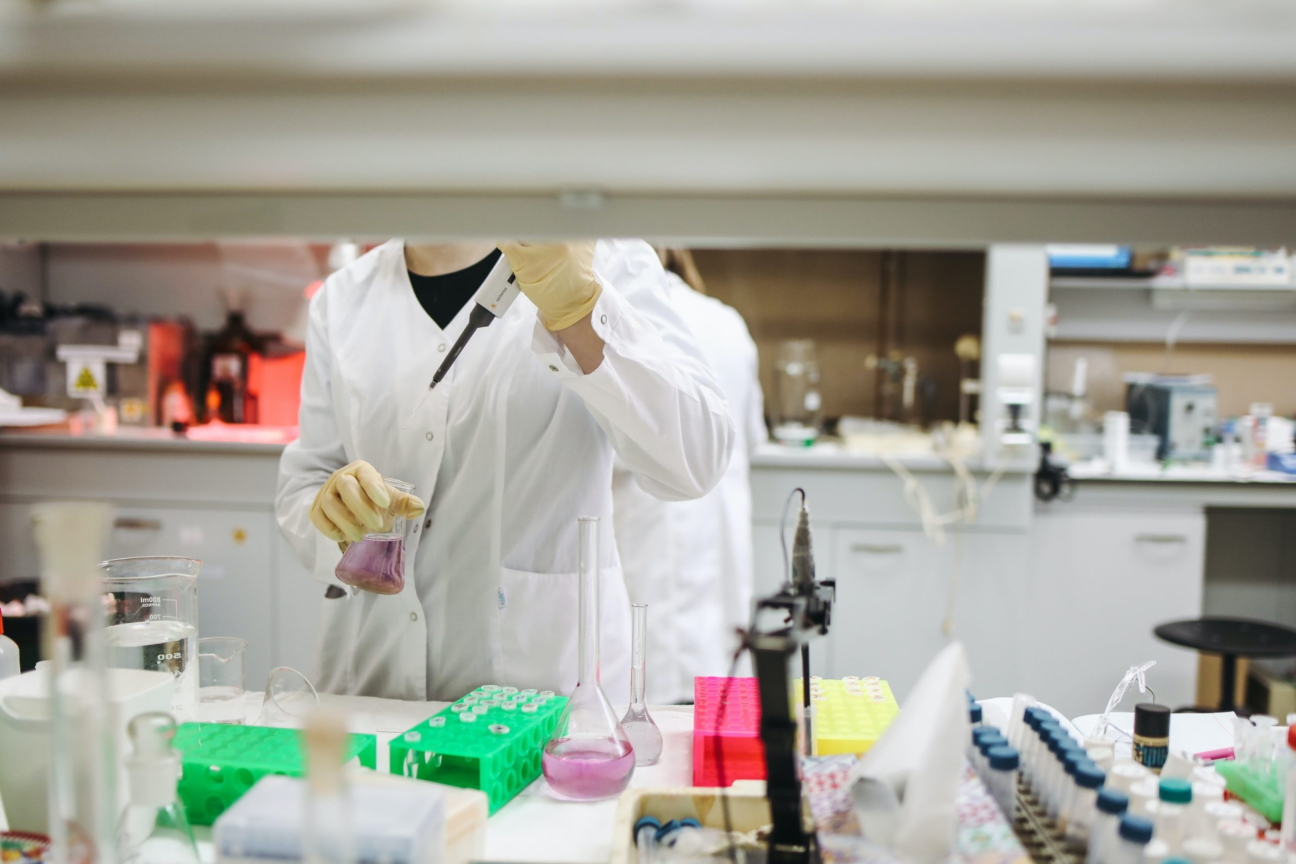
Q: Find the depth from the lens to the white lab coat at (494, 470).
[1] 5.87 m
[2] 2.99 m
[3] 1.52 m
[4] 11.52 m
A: 3
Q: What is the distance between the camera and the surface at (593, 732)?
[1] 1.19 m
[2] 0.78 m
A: 1
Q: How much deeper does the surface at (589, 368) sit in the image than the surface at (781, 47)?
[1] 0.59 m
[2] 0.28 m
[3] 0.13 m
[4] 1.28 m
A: 1
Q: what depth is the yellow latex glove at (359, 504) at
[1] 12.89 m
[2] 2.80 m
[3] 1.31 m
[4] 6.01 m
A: 3
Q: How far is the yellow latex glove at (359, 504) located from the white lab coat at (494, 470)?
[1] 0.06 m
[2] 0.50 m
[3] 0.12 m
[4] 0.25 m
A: 4
